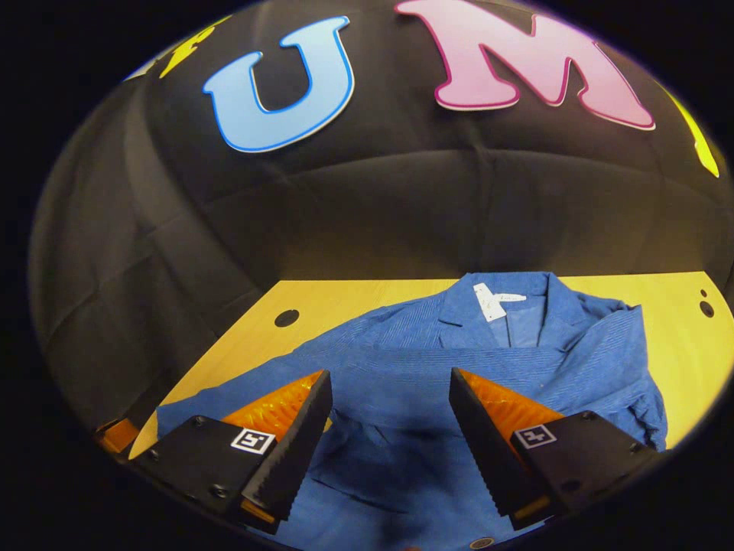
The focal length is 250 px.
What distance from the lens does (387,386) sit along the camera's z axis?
251 mm

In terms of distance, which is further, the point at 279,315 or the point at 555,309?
the point at 279,315

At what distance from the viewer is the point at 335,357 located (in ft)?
1.053

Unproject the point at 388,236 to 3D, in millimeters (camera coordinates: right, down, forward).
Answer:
(38, -81, 446)

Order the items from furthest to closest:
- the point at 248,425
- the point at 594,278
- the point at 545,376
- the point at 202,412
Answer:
the point at 594,278, the point at 202,412, the point at 545,376, the point at 248,425

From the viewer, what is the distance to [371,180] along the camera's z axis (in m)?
0.375

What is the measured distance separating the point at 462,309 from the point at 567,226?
23.9cm

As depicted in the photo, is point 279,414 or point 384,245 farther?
point 384,245

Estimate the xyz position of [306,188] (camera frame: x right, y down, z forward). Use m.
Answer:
(-0.114, -0.182, 0.422)

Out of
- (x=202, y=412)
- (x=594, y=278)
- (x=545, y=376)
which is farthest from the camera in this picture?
(x=594, y=278)

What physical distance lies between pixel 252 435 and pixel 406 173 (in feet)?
1.272

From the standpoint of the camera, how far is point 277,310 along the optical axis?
50.6cm

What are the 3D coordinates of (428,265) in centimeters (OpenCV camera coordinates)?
(11.8, -2.3, 46.0)

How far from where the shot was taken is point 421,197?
369mm

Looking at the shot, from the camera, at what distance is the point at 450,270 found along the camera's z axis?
1.478 feet

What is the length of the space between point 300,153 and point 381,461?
502mm

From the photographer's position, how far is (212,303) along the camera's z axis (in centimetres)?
72.5

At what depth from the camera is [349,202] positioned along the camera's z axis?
1.373 ft

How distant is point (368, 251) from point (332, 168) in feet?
0.640

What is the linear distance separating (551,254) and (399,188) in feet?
0.962

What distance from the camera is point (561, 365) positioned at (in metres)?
0.198

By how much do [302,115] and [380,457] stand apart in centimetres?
52.6

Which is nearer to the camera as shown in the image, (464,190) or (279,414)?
(279,414)
